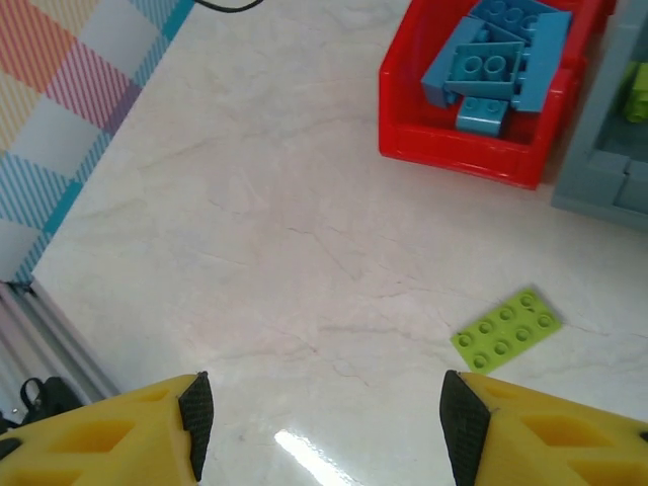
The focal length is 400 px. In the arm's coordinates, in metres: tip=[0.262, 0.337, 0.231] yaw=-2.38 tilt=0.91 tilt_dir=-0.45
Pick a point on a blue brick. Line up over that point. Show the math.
Blue brick: pixel (480, 115)
Going straight down, the gripper lands at: (453, 398)
Gap right in the image ~ 0.048 m
Gap up in the image ~ 0.191 m
Image right, in the arm's axes = (cos(yaw), sin(yaw)) = (cos(-2.38), sin(-2.38)) = (-0.724, -0.690)
Image up, in the arm's axes = (-sin(yaw), cos(yaw)) = (0.690, -0.724)
Move = gap right * image right + gap up * image up = 0.048 * (-0.724, -0.690) + 0.191 * (0.690, -0.724) = (0.097, -0.171) m
Target = tip + move = (0.262, 0.337) + (0.097, -0.171) = (0.359, 0.166) m
Distance to move = sqrt(0.097**2 + (-0.171)**2) = 0.197 m
Lined up already (within 0.02 m)? 0.197 >= 0.02, so no
